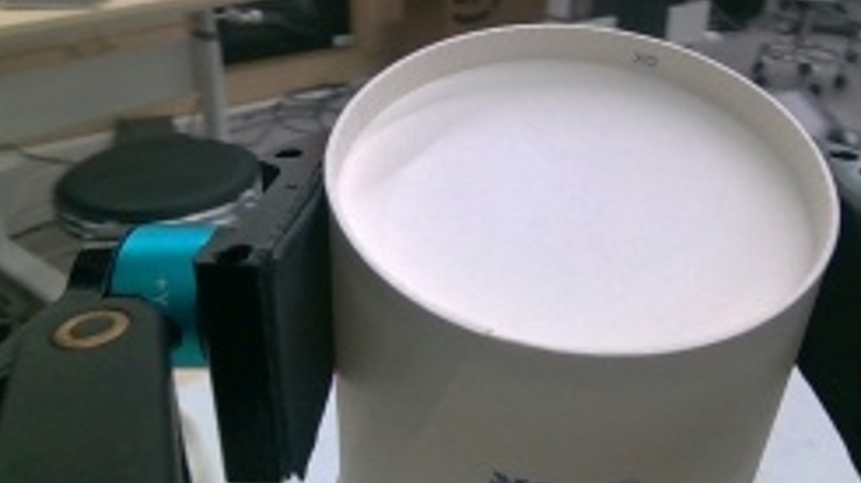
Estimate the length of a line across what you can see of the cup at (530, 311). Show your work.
Physical span ~ 4.9 cm
Edge pixels: (334, 311), (810, 311)
Apparent span = 810 - 334 = 476 px
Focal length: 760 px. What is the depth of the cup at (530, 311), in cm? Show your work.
Distance from the camera = focal length * physical span / apparent span = 760 * 4.9 / 476 = 7.8 cm
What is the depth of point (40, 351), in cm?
6.5
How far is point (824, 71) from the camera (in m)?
3.225
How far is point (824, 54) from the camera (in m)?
3.433
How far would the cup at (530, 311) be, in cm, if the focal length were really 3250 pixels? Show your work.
Distance from the camera = focal length * physical span / apparent span = 3250 * 4.9 / 476 = 33.5 cm
